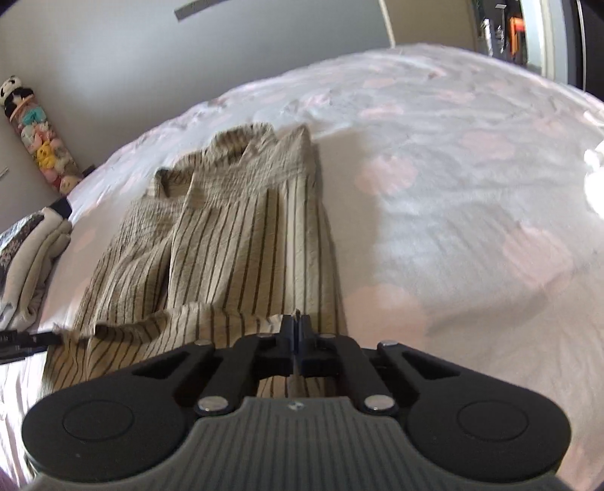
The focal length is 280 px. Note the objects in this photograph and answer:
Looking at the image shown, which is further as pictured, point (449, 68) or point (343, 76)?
point (343, 76)

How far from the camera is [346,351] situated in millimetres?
87

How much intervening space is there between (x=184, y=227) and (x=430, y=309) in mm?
257

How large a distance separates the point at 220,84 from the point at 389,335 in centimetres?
180.4

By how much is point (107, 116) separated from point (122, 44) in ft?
1.727

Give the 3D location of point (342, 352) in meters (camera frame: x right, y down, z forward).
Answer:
(0.015, 0.032, 0.085)

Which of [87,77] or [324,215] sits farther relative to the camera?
[87,77]

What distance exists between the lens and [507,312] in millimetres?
153

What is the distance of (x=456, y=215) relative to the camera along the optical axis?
223 mm

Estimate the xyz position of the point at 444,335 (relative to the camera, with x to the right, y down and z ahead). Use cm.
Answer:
(9.7, 5.4, 16.2)

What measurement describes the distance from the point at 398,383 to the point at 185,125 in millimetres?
928

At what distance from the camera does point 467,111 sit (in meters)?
0.341

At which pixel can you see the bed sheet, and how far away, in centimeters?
(472,212), 22.0 centimeters

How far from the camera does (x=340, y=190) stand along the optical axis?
0.974ft

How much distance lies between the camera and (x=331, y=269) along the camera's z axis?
0.722 ft

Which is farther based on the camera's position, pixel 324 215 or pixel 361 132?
pixel 361 132

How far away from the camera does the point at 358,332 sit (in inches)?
7.31

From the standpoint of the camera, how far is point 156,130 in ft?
3.062
